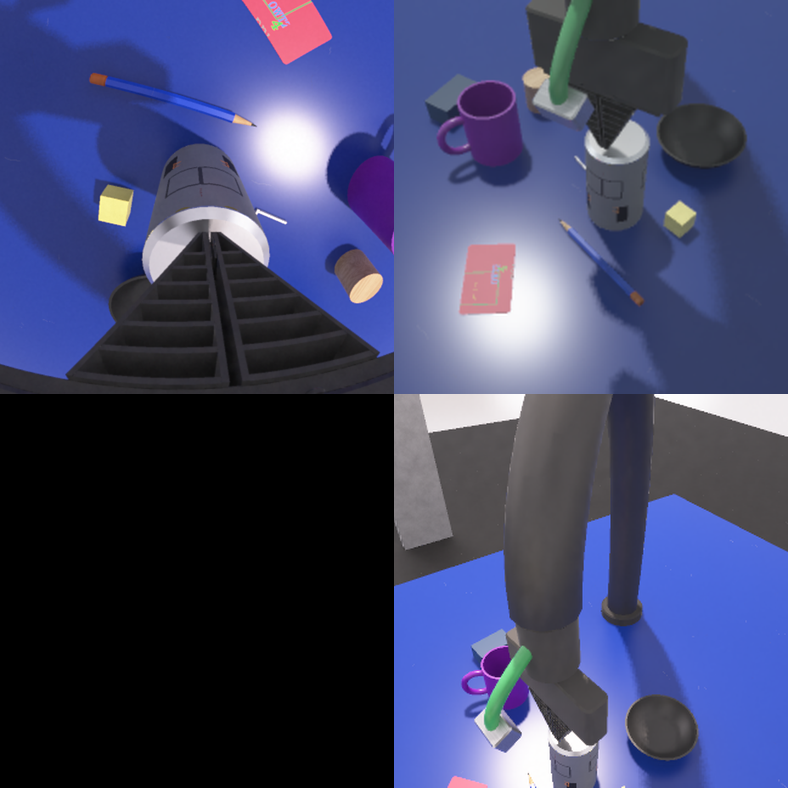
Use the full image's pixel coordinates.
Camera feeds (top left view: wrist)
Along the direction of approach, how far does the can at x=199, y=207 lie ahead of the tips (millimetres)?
approximately 13 mm
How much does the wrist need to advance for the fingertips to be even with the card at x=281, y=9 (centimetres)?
approximately 12.4 cm
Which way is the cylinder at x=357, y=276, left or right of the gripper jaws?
right
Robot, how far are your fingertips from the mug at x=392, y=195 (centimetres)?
approximately 17.3 cm
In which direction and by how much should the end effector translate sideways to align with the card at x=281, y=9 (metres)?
0.068 m to the right
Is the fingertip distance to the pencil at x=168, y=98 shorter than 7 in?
yep
